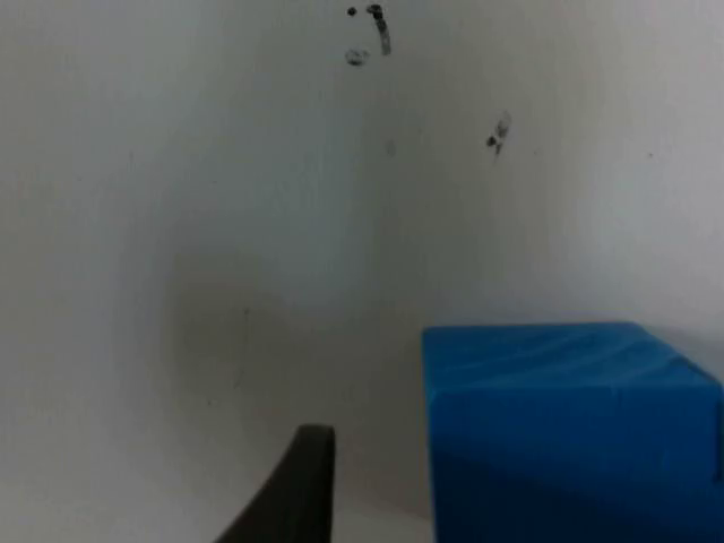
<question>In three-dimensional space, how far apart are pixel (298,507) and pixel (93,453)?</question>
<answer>4.4 in.</answer>
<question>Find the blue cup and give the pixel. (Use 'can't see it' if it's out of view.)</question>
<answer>can't see it</answer>
